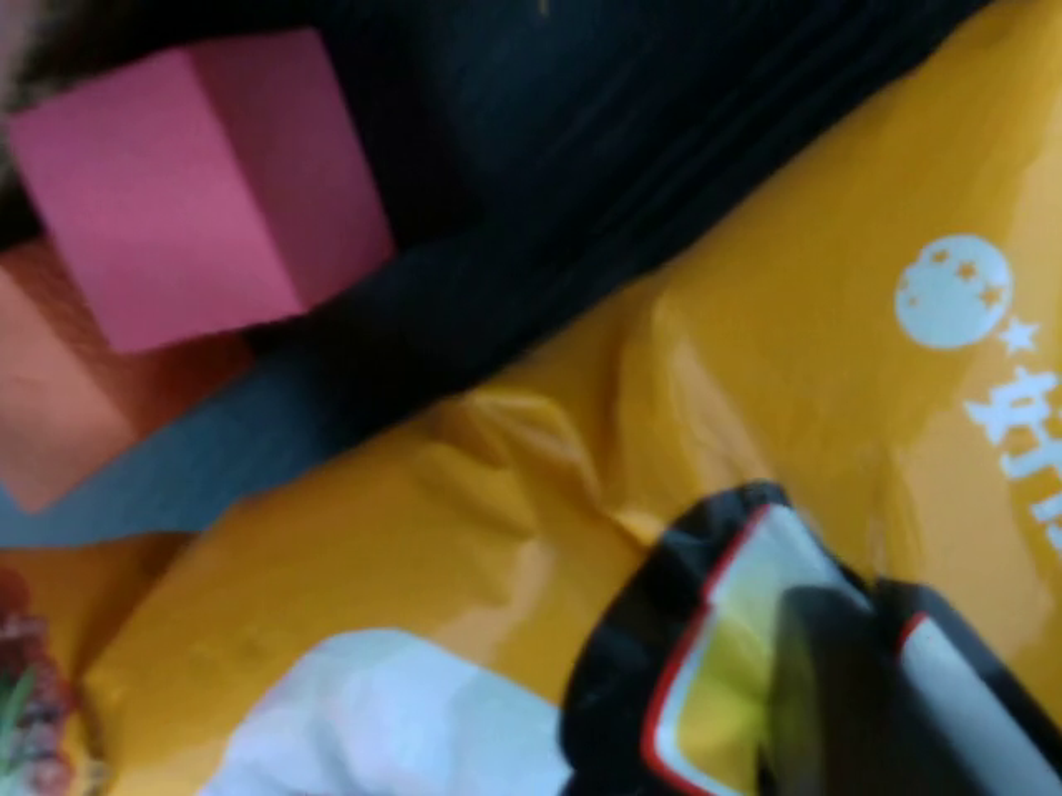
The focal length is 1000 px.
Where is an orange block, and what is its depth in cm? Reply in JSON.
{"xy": [78, 402], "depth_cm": 16.6}
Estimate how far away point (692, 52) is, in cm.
15.5
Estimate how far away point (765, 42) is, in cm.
15.2
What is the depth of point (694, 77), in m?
0.16
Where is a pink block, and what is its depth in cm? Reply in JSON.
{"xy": [201, 183], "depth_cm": 14.2}
